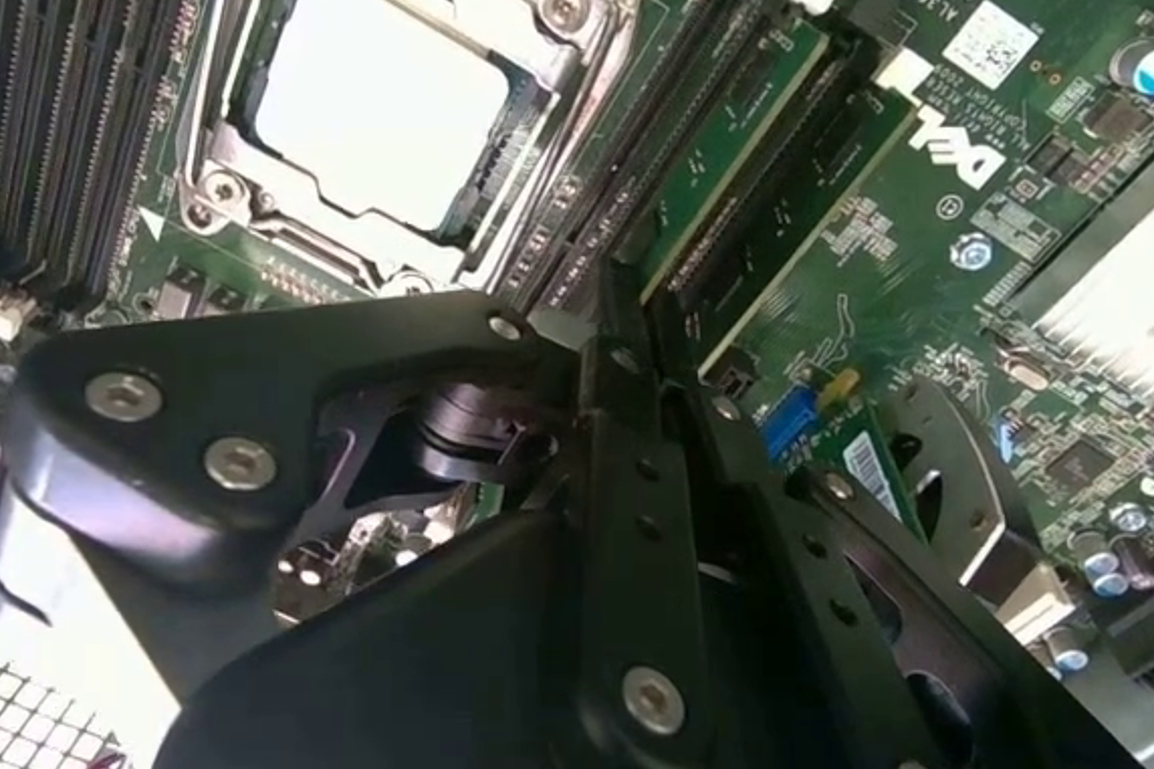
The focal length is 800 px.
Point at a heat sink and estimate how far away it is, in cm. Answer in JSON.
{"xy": [1134, 283], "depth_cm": 15.4}
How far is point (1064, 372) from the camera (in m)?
0.180
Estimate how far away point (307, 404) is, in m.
0.085
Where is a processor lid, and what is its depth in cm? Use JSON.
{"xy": [378, 89], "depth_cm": 15.6}
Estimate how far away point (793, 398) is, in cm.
18.8
